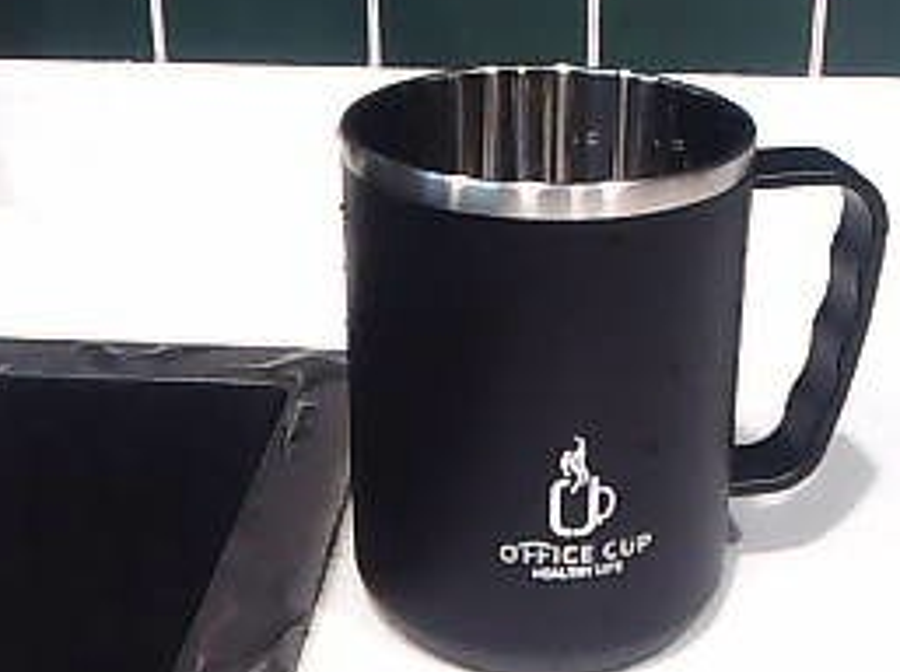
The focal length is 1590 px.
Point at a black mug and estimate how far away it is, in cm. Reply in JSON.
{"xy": [544, 218], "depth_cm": 28.7}
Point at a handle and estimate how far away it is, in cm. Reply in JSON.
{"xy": [768, 463], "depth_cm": 35.9}
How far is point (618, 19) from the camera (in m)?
0.55
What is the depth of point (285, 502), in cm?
39.2
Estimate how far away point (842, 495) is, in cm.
40.0
